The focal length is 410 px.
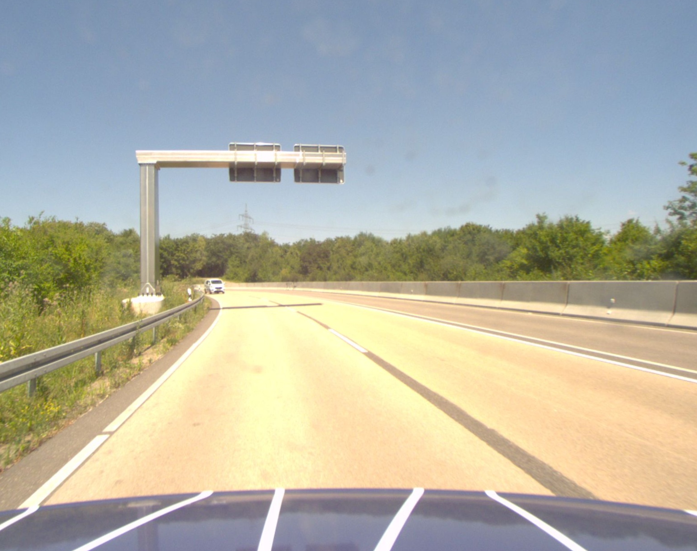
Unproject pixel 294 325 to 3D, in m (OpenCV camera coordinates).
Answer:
(-2.06, 1.81, 14.52)

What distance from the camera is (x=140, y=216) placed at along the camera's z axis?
716 inches

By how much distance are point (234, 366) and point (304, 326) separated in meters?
6.39

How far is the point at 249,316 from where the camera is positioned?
18358 millimetres

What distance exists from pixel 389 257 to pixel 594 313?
2434 inches

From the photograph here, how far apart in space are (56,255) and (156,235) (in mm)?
5909

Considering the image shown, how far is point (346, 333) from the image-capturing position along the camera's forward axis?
1225cm

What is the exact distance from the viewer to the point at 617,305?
43.8 ft

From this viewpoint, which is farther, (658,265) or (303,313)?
(658,265)

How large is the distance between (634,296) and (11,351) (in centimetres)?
1519

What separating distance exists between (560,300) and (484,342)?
21.9 ft

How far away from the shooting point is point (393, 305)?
23.1m

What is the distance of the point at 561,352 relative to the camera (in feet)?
29.6

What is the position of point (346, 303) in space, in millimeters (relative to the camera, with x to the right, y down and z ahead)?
(-372, 1739, 25261)

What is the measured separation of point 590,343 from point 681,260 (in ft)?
49.1

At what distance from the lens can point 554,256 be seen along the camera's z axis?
90.0 ft

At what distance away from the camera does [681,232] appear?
2226 centimetres

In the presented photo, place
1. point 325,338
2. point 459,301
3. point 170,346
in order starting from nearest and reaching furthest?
1. point 170,346
2. point 325,338
3. point 459,301

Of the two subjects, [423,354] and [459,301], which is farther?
[459,301]

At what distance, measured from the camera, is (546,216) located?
29.0 metres

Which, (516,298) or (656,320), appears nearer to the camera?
(656,320)

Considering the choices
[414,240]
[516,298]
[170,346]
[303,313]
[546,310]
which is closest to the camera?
[170,346]

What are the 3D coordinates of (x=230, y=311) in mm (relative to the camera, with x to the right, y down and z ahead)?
(-6581, 1982, 21671)
